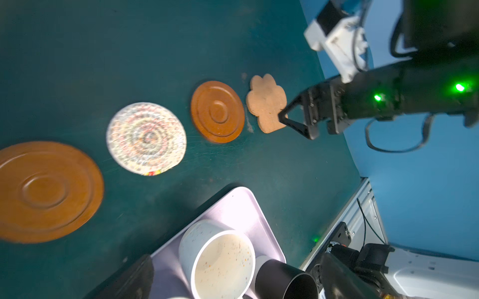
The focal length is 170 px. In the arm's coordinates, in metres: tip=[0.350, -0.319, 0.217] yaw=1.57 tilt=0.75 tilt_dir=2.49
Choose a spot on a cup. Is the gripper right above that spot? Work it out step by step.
Cup: pixel (217, 250)
Where the gripper would land: (172, 212)
Gap right in the picture ≈ 0.075 m
Gap up in the picture ≈ -0.067 m
Picture right, in the arm's axes = (cos(yaw), sin(yaw)) = (cos(1.57), sin(1.57)) = (0.001, 1.000)
Picture up, in the arm's axes = (-sin(yaw), cos(yaw)) = (-1.000, 0.001)
Move = gap right × picture right + gap up × picture up = 0.075 × (0.001, 1.000) + (-0.067) × (-1.000, 0.001) = (0.067, 0.075) m
Target = tip + move = (0.350, -0.319) + (0.067, 0.075) = (0.417, -0.244) m
Distance to move = √(0.067² + 0.075²) = 0.101 m
Lined up (within 0.02 m)? 0.101 ≥ 0.02, so no
